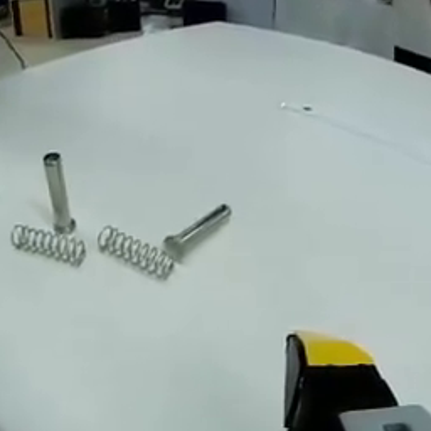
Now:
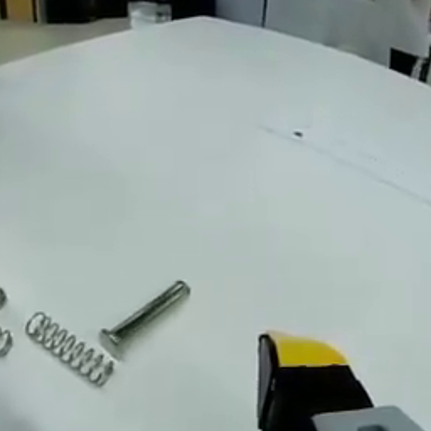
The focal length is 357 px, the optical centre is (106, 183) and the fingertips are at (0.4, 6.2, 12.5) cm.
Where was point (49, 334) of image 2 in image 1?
[118, 241]
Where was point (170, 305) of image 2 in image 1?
[218, 222]
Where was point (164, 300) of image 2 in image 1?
[212, 216]
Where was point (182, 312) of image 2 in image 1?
[227, 227]
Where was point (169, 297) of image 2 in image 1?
[216, 214]
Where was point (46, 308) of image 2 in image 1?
[113, 224]
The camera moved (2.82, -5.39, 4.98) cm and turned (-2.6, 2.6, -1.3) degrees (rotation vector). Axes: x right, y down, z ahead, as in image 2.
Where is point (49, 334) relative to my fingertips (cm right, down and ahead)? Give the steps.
Same point in image 1: (118, 241)
Lens distortion: too large to triangulate
Depth by eye ~ 18.7 cm
Right of the camera ~ -3.2 cm
Down from the camera ~ 8.6 cm
Offset = (right, down, depth) - fingertips = (-3.2, 8.6, 18.7) - (0.4, 6.2, 12.5) = (-3.6, 2.4, 6.2) cm
Is that point where the fingertips would close? no
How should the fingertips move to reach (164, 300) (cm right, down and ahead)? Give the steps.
Same point in image 1: (212, 216)
Lens distortion: small
With the camera's turn undone = (212, 216) rotated by (2.6, -2.6, 1.3) degrees = (194, 202)
Shift in y = 202 - 300 = -98 px
Pixels from centre = 202 - 183 = 19 px
Depth = (focal length * move down - pixels from centre * move ahead) / shift = (357 * (-5.39) - 19 * 4.98) / (-98) = (-1924.23 - 94.62) / (-98) = -2018.85 / (-98) = 20.6 cm
Right of the camera ~ 3.5 cm
Down from the camera ~ 7.1 cm
Offset = (right, down, depth) - fingertips = (3.5, 7.1, 20.6) - (0.4, 6.2, 12.5) = (3.1, 0.9, 8.1) cm
Is that point where the fingertips would close? no
